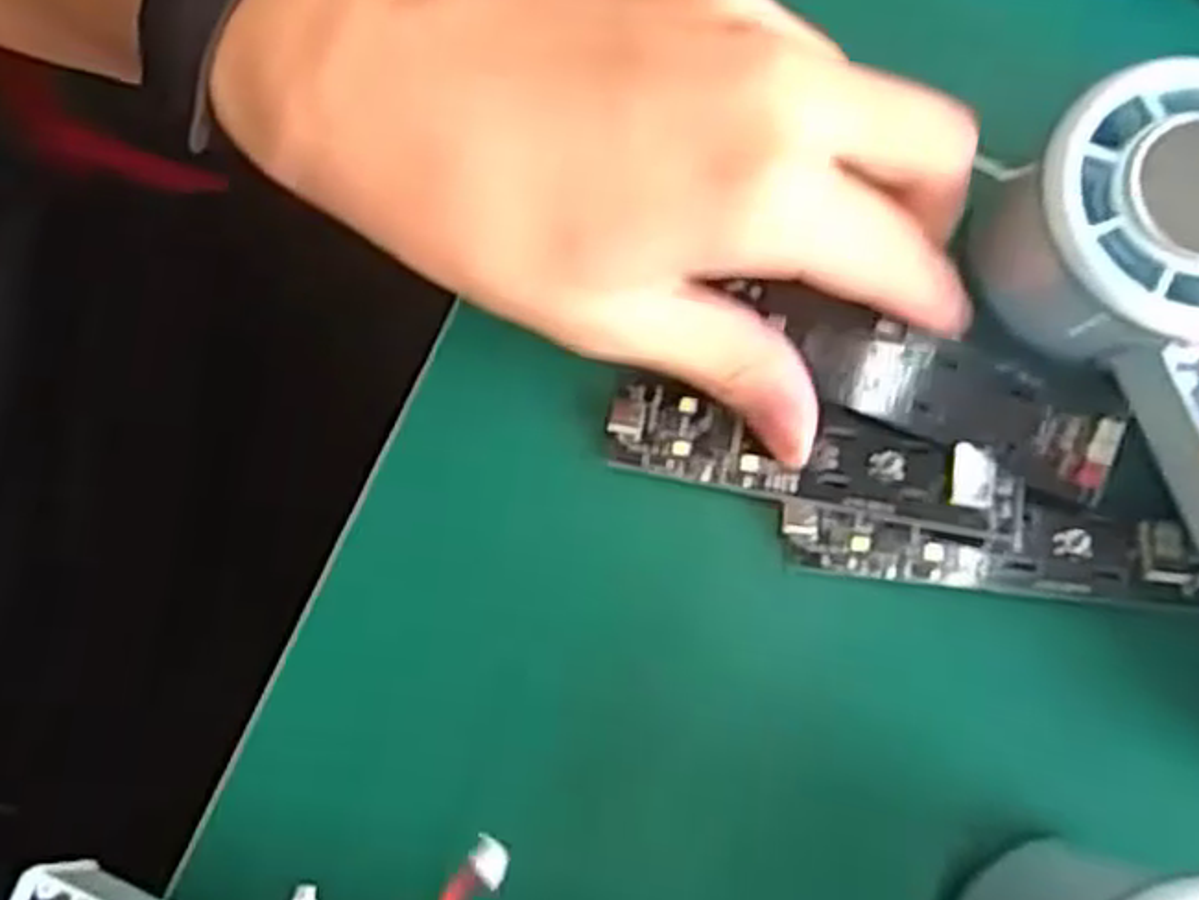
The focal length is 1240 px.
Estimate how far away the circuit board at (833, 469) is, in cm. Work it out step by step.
Edge pixels: (605, 417), (1017, 498)
Actual size ≈ 9.6 cm
Apparent size = √((1017 - 605)² + (498 - 417)²) = 420 px
Depth = focal length · actual size / apparent size = 1240 · 9.6 / 420 = 28.3 cm
